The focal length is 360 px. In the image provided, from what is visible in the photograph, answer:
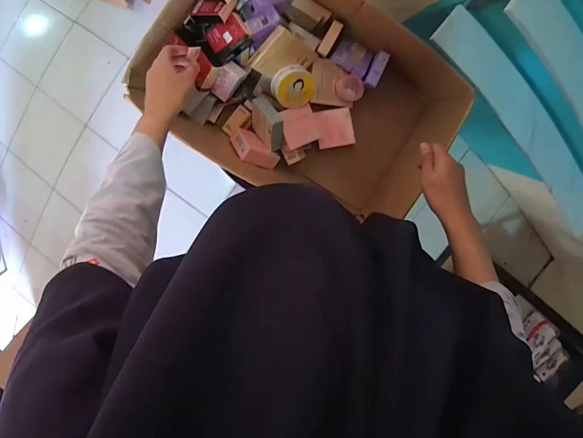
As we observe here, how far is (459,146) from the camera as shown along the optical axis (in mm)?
1269

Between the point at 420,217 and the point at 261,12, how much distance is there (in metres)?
0.468

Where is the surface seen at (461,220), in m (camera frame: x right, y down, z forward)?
(0.205, 0.001, 0.399)

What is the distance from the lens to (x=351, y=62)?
0.685m

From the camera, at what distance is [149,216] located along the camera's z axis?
1.213 ft

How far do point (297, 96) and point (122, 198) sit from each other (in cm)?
43.6

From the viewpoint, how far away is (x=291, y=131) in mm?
727

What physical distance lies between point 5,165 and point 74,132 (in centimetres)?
39.1

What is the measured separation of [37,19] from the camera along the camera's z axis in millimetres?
964

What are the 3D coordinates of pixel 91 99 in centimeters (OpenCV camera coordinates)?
(-72.5, -44.4, 111.2)

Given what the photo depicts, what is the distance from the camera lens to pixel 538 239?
1.339 m

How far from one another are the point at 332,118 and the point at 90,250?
21.93 inches

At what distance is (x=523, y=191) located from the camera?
1295 millimetres

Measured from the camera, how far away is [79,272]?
0.270 meters

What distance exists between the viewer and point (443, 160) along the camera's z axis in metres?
0.434

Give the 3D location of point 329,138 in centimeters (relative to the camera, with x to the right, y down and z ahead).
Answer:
(8.0, -16.7, 73.4)
